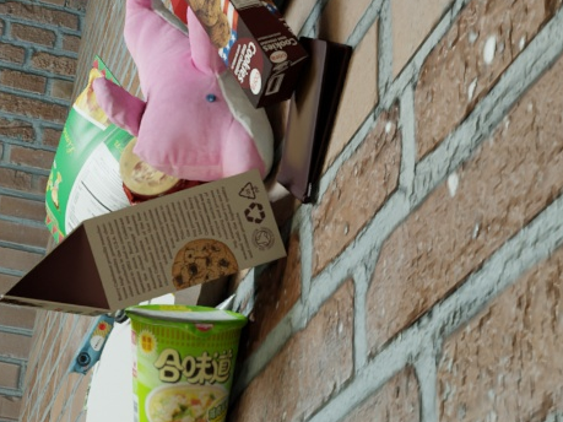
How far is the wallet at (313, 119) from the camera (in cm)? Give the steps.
Edges: (328, 40), (293, 197)
Actual size ≈ 11.8 cm
Apparent size = sqrt((328 - 293)^2 + (197 - 40)^2) = 161 px
Focal length ≈ 1130 px
Depth = focal length * actual size / apparent size = 1130 * 11.8 / 161 = 82.8 cm
